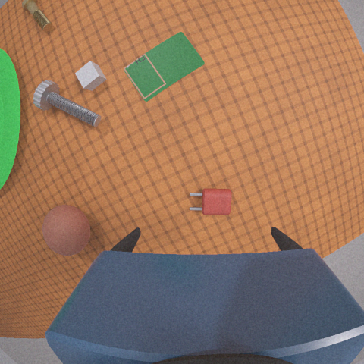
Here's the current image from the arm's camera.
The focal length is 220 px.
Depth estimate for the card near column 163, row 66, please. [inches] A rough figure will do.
About 9 inches from the camera.
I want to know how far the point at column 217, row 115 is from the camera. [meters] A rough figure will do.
Roughly 0.25 meters.
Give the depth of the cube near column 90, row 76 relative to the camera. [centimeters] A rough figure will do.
The cube near column 90, row 76 sits about 22 centimeters away.
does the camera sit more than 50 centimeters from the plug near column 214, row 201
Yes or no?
No.
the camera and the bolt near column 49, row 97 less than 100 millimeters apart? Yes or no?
No.
